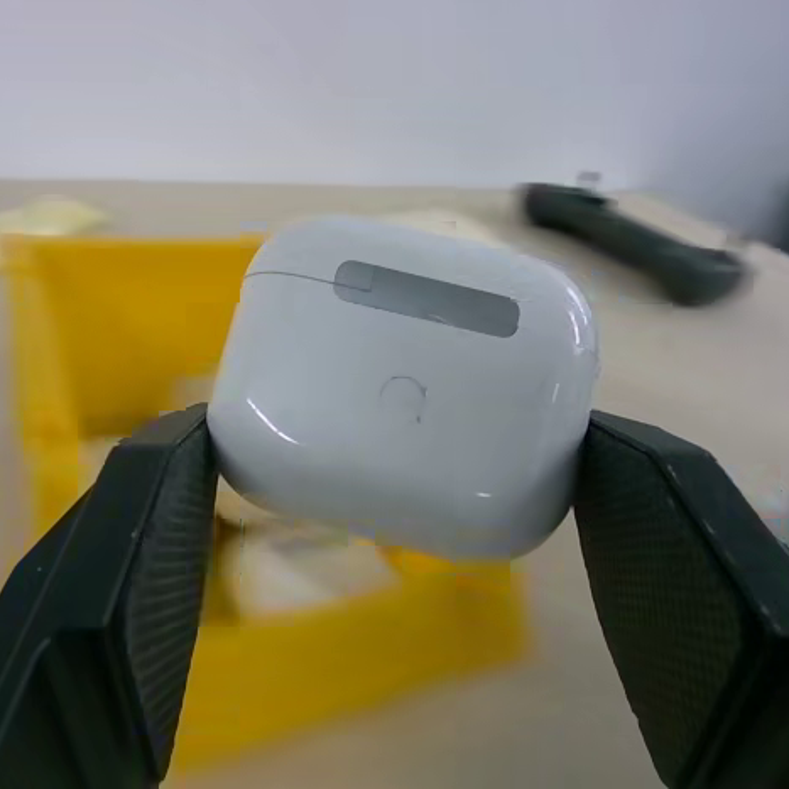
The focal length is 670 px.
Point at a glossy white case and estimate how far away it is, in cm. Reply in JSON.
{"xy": [421, 426], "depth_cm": 9.1}
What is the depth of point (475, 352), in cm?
9.2
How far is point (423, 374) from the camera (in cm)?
9.3
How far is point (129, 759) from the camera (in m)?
0.07
